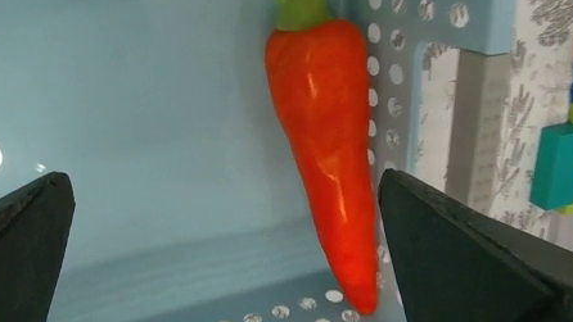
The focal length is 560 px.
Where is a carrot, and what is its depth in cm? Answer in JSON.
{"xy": [315, 54], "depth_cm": 21.8}
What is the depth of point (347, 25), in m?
0.225
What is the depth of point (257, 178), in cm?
27.1
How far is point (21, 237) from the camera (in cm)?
11.2
